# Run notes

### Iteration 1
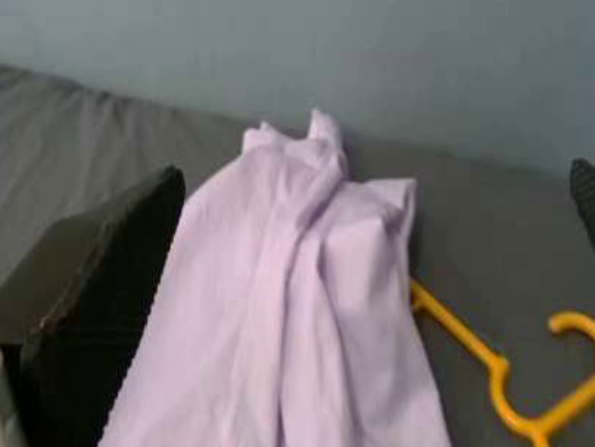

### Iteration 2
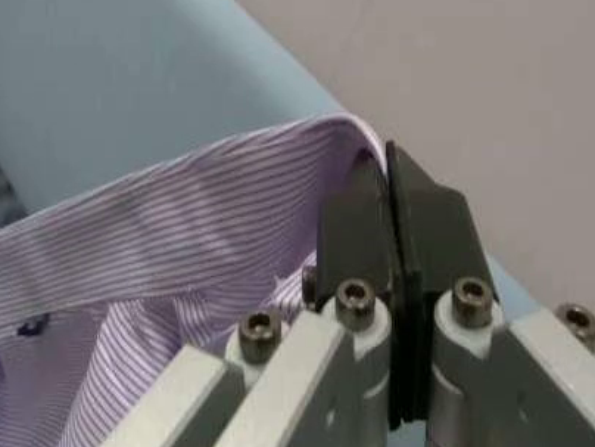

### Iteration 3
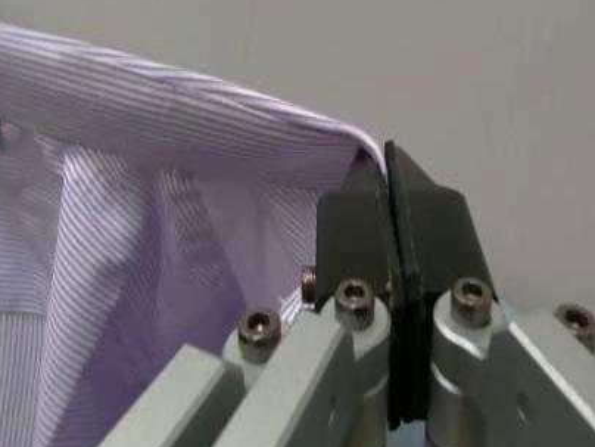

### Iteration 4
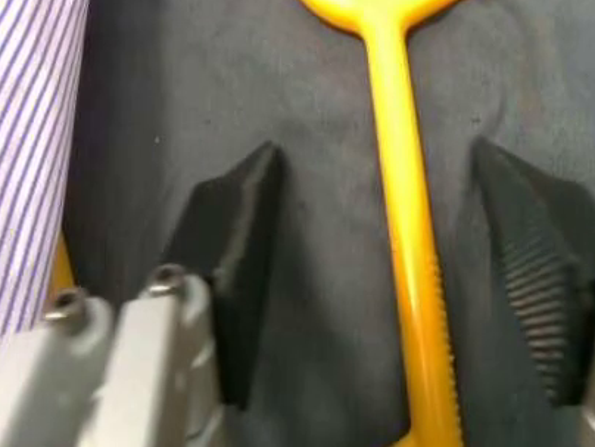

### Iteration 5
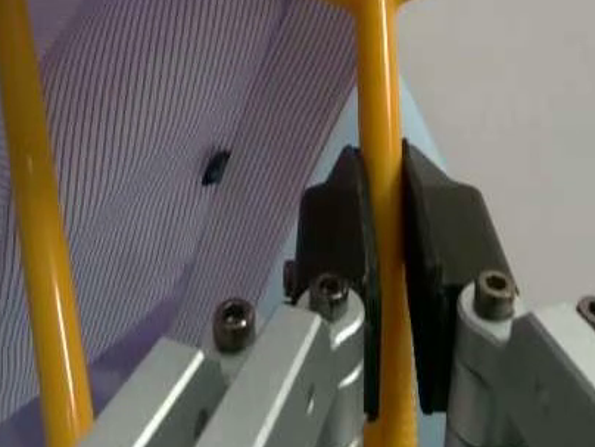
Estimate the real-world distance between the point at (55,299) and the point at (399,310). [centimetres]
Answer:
8.7 cm
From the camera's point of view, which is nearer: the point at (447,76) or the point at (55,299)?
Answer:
The point at (55,299)
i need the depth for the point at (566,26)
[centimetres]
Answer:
51.5 cm
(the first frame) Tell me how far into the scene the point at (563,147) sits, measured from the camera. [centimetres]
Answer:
57.6 cm
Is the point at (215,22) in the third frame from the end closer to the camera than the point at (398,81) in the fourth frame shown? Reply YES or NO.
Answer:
NO
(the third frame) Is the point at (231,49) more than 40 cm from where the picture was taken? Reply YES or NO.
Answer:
YES
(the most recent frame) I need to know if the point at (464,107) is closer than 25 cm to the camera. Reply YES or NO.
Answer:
NO
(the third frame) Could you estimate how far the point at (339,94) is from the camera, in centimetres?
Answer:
64.1 cm
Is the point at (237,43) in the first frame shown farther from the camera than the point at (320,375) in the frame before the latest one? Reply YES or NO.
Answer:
YES
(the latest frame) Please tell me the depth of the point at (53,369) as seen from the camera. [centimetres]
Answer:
12.6 cm
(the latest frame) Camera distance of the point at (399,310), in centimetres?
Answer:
11.2 cm
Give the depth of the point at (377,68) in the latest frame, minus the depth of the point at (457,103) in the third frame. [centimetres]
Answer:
-45.8 cm
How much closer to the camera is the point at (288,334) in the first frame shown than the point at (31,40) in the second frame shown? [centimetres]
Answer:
45.9 cm
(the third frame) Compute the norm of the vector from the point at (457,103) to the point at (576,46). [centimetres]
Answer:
14.1 cm
